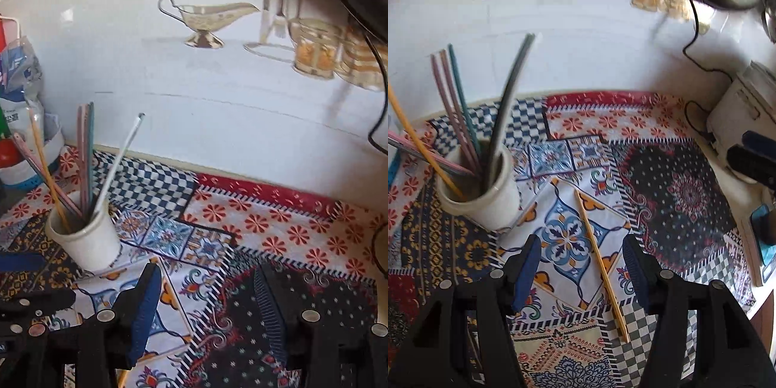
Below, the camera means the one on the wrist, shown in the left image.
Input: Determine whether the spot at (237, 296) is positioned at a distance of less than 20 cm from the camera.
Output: no
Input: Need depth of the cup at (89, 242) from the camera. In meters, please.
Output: Somewhere near 0.277 m.
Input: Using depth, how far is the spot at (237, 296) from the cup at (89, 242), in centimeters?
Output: About 20.5 cm.
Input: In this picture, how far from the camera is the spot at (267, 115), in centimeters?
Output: I'd say 31.0 cm.
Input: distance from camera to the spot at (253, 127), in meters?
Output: Depth: 0.332 m.
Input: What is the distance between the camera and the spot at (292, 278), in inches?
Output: Somewhere near 12.1 in.
